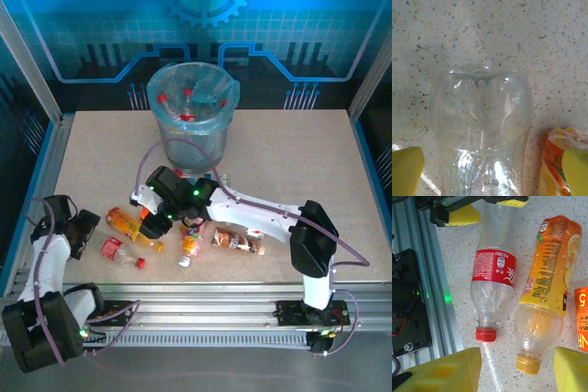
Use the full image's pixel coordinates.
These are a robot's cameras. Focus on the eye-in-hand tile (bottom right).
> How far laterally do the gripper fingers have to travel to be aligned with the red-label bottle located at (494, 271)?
29mm left, roughly.
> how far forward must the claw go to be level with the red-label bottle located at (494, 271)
139mm in the pointing direction.
